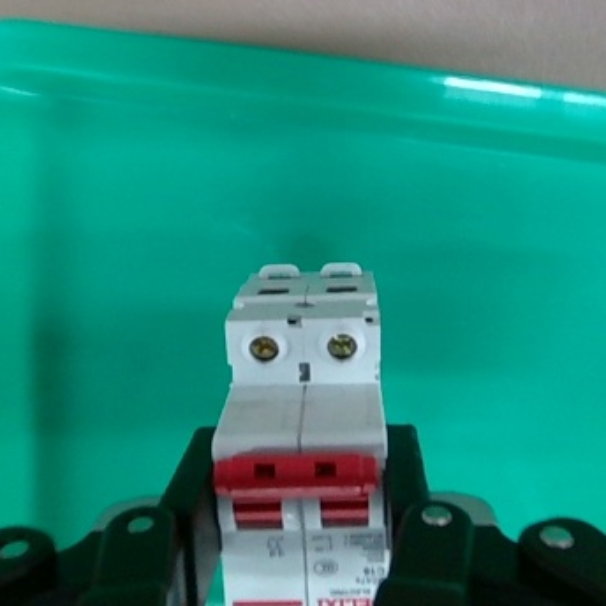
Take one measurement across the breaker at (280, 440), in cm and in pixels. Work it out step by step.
True size ≈ 3.5 cm
Endpoints: (213, 443), (386, 437)
Size in pixels = √((386 − 213)² + (443 − 437)²) = 173 px
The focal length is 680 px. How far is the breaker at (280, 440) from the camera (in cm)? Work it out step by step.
Depth = focal length × true size ÷ size in pixels = 680 × 3.5 ÷ 173 = 13.8 cm
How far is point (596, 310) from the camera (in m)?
0.234
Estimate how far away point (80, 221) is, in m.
0.231
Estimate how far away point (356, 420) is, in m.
0.145
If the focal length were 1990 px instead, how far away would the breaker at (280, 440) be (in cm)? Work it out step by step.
Depth = focal length × true size ÷ size in pixels = 1990 × 3.5 ÷ 173 = 40.3 cm
